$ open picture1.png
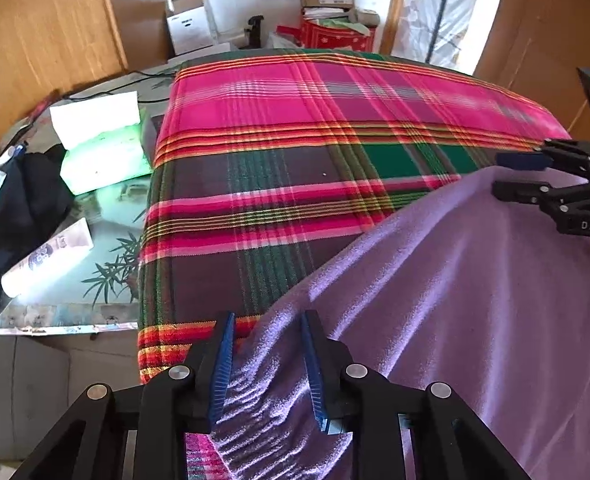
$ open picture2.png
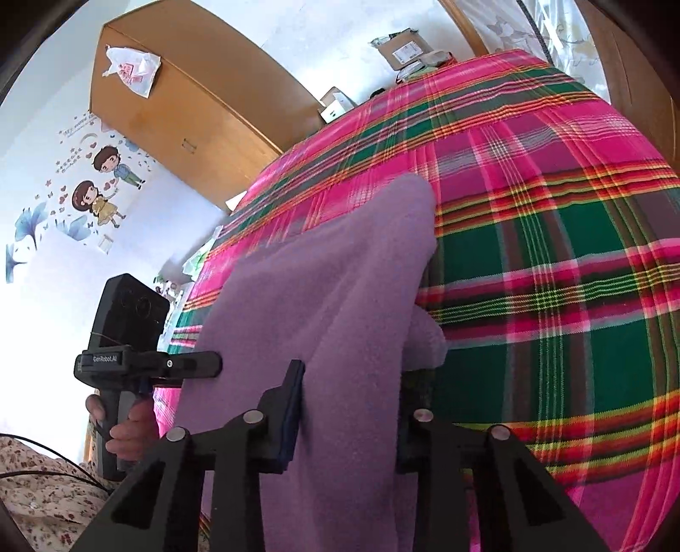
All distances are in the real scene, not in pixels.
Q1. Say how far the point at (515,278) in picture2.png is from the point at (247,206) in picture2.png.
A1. 55.8 cm.

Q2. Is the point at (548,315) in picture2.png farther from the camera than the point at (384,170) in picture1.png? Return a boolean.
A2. False

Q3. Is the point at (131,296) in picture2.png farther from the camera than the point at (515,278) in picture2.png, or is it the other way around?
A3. The point at (131,296) in picture2.png.

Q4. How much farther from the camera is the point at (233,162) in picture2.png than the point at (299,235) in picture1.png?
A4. 102.6 cm.

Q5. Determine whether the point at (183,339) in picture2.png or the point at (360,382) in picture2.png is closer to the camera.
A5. The point at (360,382) in picture2.png.

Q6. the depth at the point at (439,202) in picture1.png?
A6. 15.8 cm.

